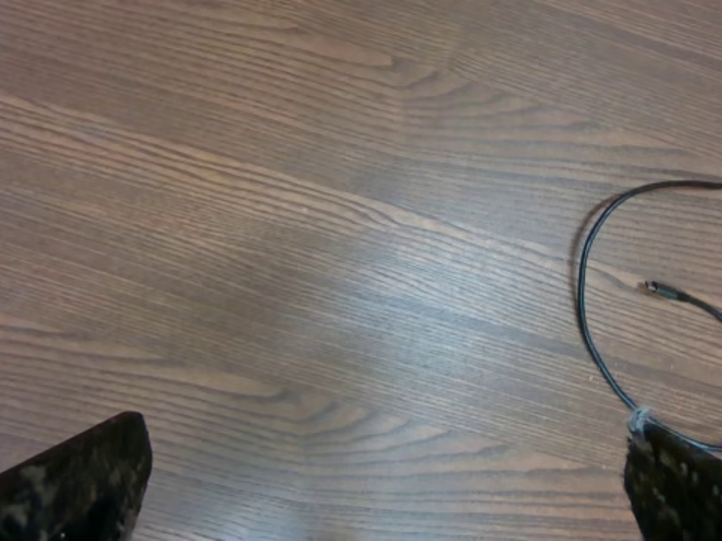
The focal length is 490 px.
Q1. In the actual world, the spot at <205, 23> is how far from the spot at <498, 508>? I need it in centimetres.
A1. 45.9 centimetres

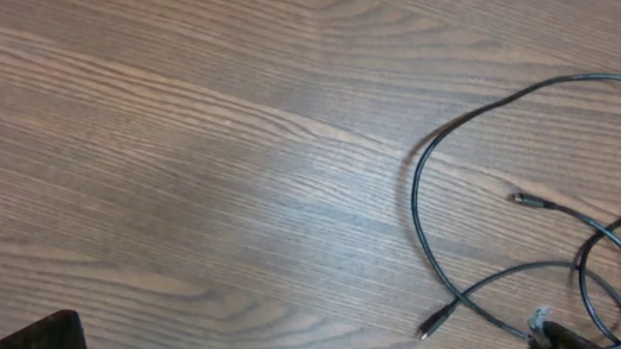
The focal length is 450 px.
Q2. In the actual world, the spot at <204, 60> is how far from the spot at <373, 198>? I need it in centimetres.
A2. 19.0 centimetres

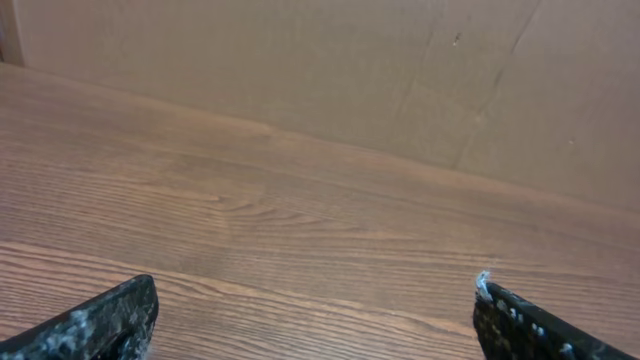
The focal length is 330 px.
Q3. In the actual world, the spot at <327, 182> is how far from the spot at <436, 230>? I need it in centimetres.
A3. 16.7 centimetres

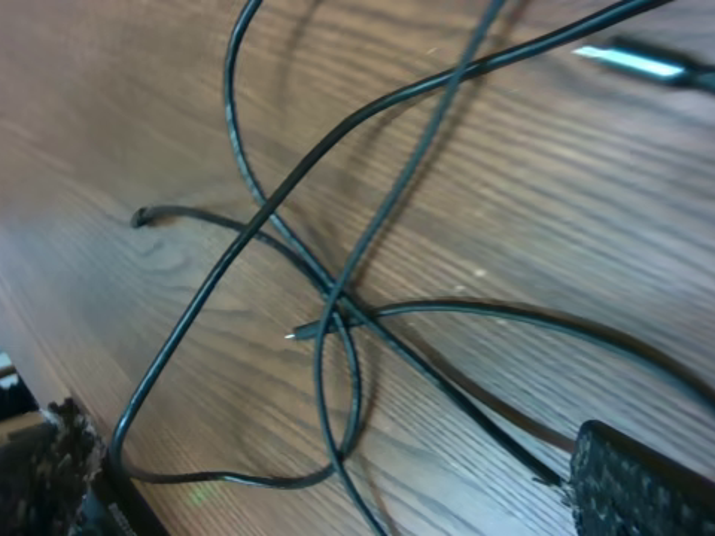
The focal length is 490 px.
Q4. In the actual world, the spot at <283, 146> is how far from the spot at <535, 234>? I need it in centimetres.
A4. 13.0 centimetres

